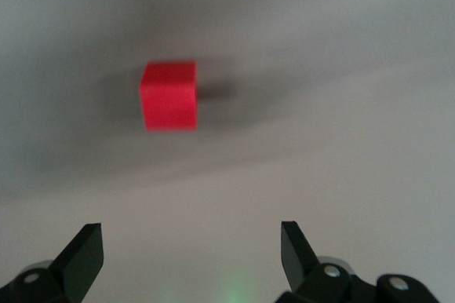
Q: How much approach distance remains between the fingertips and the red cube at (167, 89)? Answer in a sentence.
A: The axial distance from the jaws to the red cube at (167, 89) is 0.039 metres.
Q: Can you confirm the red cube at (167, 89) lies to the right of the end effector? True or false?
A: false
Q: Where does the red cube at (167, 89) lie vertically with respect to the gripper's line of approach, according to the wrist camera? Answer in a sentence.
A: The vertical component of the red cube at (167, 89)'s offset from the gripper axis, in the wrist image, is 0.073 metres up.
